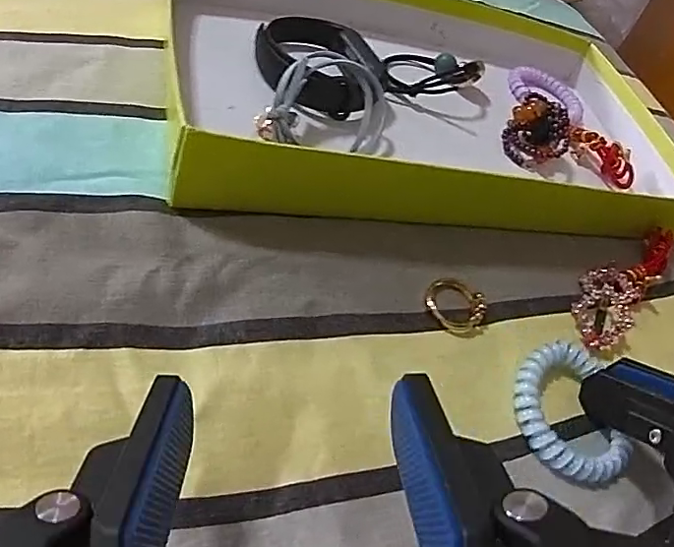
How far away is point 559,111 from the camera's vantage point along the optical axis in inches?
11.51

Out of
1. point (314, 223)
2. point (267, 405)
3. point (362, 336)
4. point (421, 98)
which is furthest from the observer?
point (421, 98)

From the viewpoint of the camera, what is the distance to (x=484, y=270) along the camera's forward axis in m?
0.237

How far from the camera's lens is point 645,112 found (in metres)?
0.332

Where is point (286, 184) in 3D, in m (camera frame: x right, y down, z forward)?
(-0.017, -0.030, 0.203)

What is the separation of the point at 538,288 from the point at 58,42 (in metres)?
0.235

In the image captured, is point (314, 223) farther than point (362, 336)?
Yes

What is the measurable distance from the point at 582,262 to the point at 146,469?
23.1cm

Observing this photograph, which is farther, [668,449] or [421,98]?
[421,98]

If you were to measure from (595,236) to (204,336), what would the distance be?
202mm

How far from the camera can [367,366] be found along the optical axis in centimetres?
19.0

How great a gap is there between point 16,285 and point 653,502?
231mm

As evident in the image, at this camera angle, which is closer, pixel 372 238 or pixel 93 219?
pixel 93 219

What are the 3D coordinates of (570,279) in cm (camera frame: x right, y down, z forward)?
(10.4, 0.4, 25.5)

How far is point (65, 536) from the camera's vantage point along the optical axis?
0.071m

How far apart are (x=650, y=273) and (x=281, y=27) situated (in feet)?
0.715

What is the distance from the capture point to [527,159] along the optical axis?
0.292 m

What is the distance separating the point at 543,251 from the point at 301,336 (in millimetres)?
129

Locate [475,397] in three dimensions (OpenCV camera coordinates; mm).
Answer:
(47, 42, 198)

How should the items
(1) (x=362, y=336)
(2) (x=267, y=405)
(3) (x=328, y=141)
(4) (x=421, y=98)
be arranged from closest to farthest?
(2) (x=267, y=405)
(1) (x=362, y=336)
(3) (x=328, y=141)
(4) (x=421, y=98)

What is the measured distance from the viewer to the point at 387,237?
0.228 m

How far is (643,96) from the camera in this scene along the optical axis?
1.436ft

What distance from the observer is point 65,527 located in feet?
0.235
